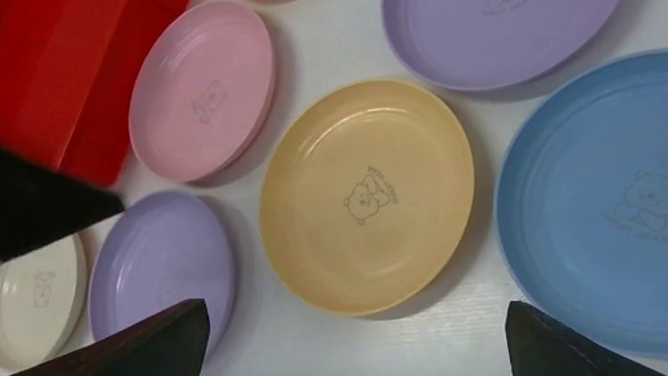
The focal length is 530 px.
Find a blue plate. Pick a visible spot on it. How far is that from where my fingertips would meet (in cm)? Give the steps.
Where the fingertips would meet: at (354, 314), depth ≈ 14.9 cm
Blue plate: at (644, 197), depth ≈ 34.9 cm
Forward = object depth − fingertip depth = 34.9 − 14.9 = 20.0 cm
Right of the fingertips ≈ 18.6 cm
Down from the fingertips ≈ -5.2 cm
Distance = √(forward² + right² + down²) = √(20.0² + 18.6² + (-5.2)²) = 27.8 cm
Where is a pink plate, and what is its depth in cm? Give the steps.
Pixel: (204, 90)
Edge pixels: (162, 176), (246, 7)
Apparent size = √((246 − 162)² + (176 − 7)²) = 189 px
True size ≈ 20.0 cm
Depth = focal length × true size / apparent size = 530 × 20.0 / 189 = 56.1 cm
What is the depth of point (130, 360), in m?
0.104
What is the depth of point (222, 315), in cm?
49.6
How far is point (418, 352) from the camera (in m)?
0.407
